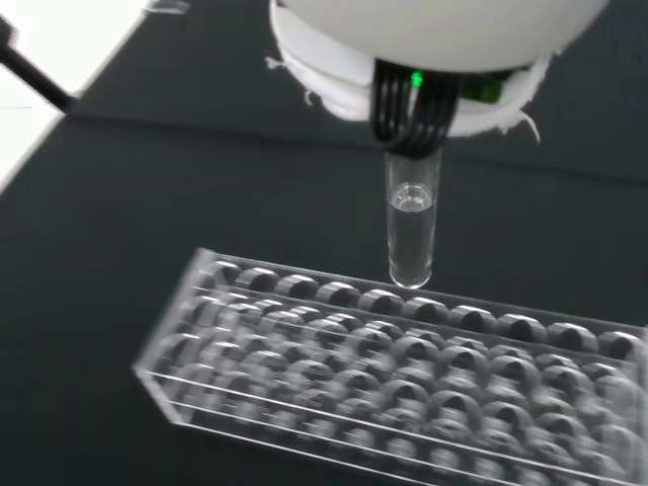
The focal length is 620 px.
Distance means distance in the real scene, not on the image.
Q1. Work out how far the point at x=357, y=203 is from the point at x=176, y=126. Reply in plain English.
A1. The actual distance between the point at x=357, y=203 and the point at x=176, y=126 is close to 0.189 metres.

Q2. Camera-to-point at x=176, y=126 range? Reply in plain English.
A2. The image puts the point at x=176, y=126 at a depth of 0.546 metres.

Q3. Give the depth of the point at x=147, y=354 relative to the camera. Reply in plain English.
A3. The camera is separated from the point at x=147, y=354 by 0.401 metres.

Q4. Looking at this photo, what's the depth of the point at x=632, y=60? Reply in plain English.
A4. In camera coordinates, the point at x=632, y=60 has a depth of 0.539 metres.

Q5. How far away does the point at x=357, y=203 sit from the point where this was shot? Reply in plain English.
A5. The point at x=357, y=203 sits 0.469 metres from the camera.

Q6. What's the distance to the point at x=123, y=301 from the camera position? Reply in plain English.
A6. The z-distance from the camera to the point at x=123, y=301 is 0.433 metres.

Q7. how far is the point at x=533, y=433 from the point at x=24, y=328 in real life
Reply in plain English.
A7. Going straight from the point at x=24, y=328 to the point at x=533, y=433 covers 0.334 metres.

